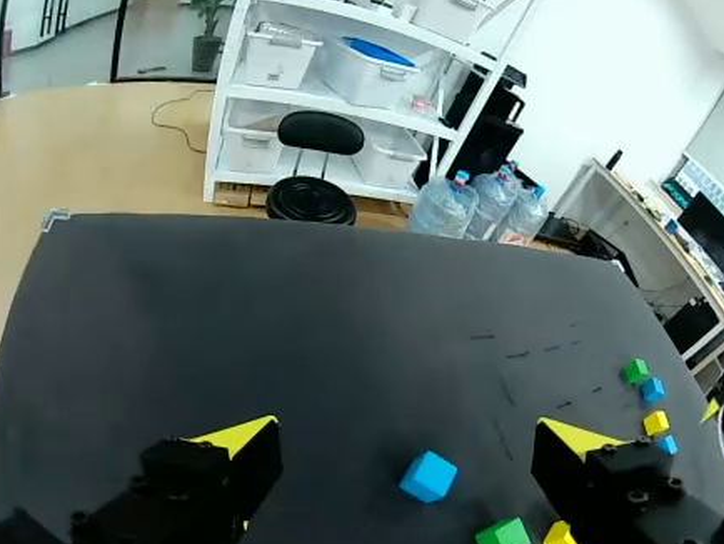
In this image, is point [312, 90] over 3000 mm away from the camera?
nope

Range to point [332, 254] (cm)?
42.1 cm

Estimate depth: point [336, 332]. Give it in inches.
13.5 in

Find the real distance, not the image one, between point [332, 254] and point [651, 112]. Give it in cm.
317.8 cm

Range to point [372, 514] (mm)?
226 mm

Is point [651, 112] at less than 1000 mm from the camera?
nope

